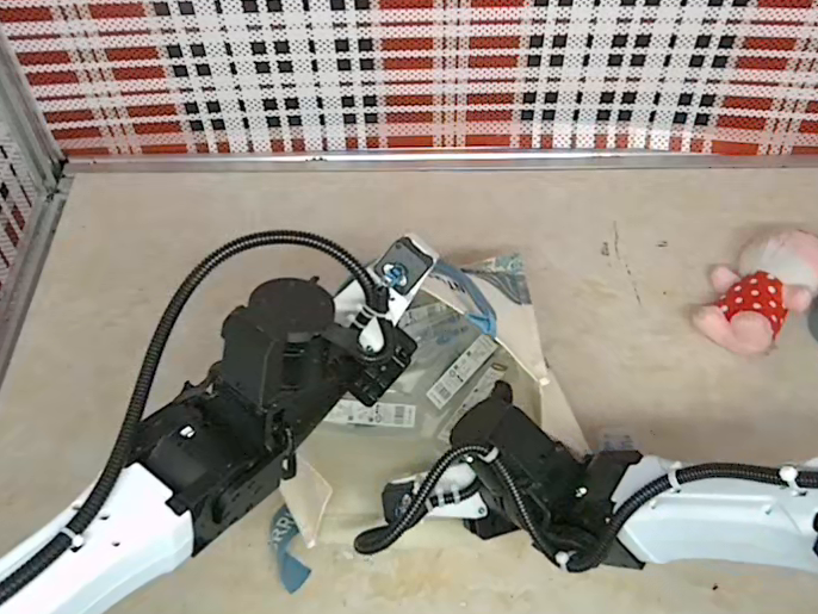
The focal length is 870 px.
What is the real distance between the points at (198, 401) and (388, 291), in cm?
14.8
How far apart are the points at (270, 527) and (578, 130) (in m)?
0.706
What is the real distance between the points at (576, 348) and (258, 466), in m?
0.568
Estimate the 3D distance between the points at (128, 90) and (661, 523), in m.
0.917
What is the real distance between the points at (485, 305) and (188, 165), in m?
0.671
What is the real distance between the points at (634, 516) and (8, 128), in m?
0.965
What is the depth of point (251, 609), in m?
0.853
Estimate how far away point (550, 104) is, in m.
1.240
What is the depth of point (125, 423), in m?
0.541
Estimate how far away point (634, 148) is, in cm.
127.9
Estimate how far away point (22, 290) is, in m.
1.139
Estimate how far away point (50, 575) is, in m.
0.474
